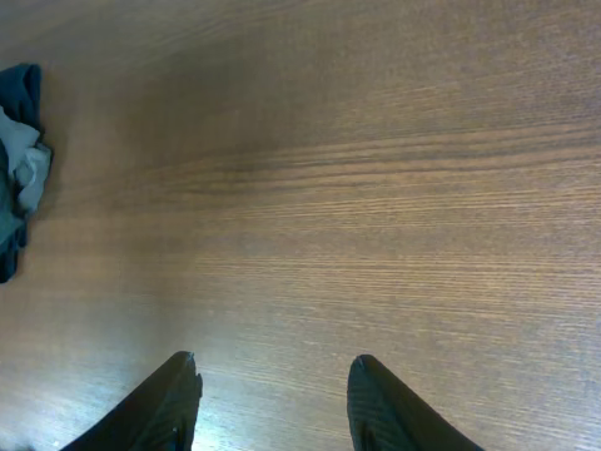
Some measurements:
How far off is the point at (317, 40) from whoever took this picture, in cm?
36.8
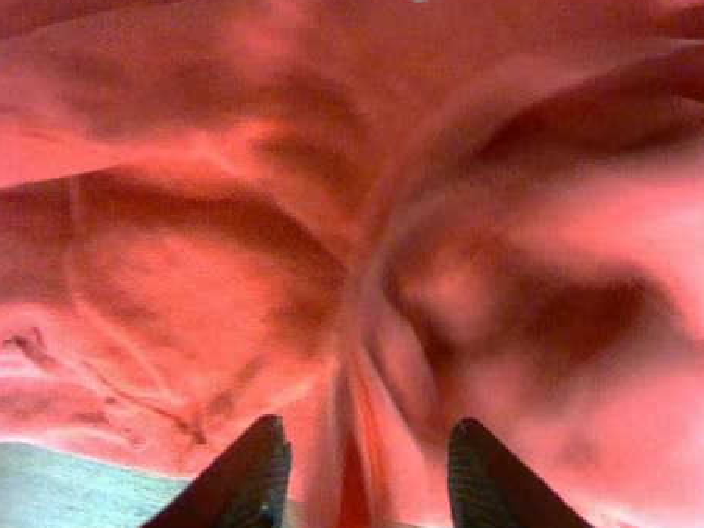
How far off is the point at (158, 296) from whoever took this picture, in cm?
16.4
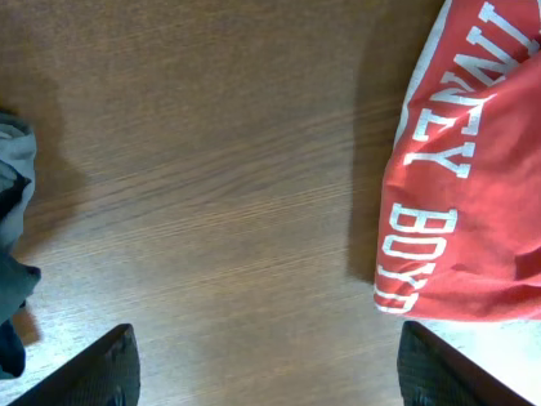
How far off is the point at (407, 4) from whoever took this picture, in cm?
25.7
